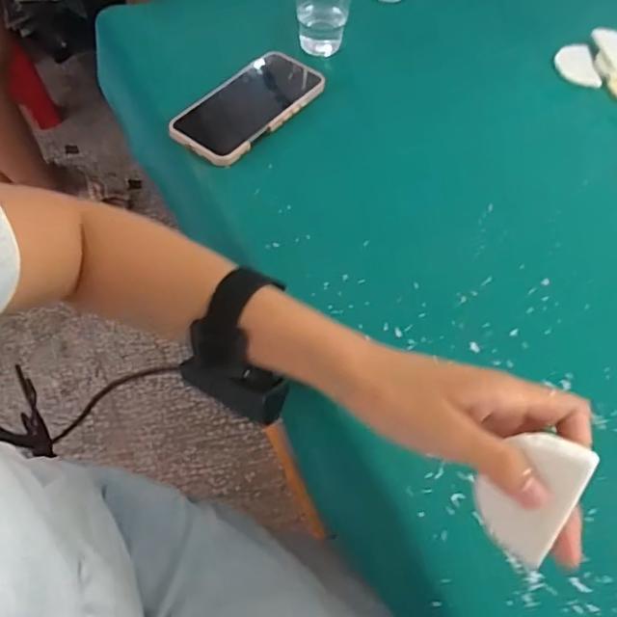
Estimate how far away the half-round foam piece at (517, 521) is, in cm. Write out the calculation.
Opposite edges: (575, 443), (509, 555)
Physical size across the view ~ 6.1 cm
Apparent size = sqrt((575 - 509)**2 + (555 - 443)**2) = 130 px
Focal length ~ 550 px
Distance = focal length * physical size / apparent size = 550 * 6.1 / 130 = 25.8 cm
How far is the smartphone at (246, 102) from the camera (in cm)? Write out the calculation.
Opposite edges: (191, 150), (302, 62)
Physical size across the view ~ 14.4 cm
Apparent size = sqrt((302 - 191)**2 + (150 - 62)**2) = 142 px
Distance = focal length * physical size / apparent size = 550 * 14.4 / 142 = 55.8 cm
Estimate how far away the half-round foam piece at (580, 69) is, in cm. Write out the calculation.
Opposite edges: (557, 51), (601, 85)
Physical size across the view ~ 6.5 cm
Apparent size = sqrt((601 - 557)**2 + (85 - 51)**2) = 56 px
Distance = focal length * physical size / apparent size = 550 * 6.5 / 56 = 63.8 cm
